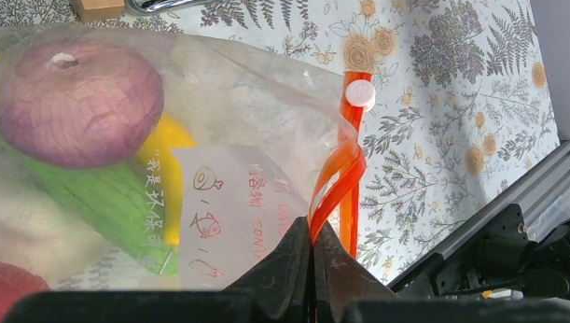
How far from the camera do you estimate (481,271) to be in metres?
0.468

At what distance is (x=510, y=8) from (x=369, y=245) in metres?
0.417

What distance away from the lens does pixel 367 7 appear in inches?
16.46

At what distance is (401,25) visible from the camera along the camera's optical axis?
17.48 inches

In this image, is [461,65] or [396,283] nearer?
[396,283]

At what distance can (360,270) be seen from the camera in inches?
3.63

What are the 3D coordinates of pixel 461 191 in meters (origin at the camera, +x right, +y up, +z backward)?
(0.222, -0.038, -0.487)

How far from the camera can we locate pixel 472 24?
50.9 cm

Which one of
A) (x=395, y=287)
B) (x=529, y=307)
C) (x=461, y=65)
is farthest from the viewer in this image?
(x=461, y=65)

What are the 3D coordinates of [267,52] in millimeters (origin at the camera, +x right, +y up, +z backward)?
(-14, 94, -354)

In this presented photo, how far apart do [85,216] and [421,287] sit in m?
0.351

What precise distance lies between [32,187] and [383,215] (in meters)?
0.312

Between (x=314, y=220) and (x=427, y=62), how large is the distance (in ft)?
1.299

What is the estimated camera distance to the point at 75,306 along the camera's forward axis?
0.034 meters

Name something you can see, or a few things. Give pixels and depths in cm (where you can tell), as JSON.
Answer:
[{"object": "bag", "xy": [237, 106]}, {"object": "yellow banana", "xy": [164, 147]}, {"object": "purple ball-shaped vegetable", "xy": [78, 103], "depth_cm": 20.4}, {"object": "orange-red zipper", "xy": [341, 172]}]

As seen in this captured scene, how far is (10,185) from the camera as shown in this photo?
0.229m

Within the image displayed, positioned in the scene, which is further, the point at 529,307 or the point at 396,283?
the point at 396,283

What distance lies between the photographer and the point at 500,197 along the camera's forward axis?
21.00 inches
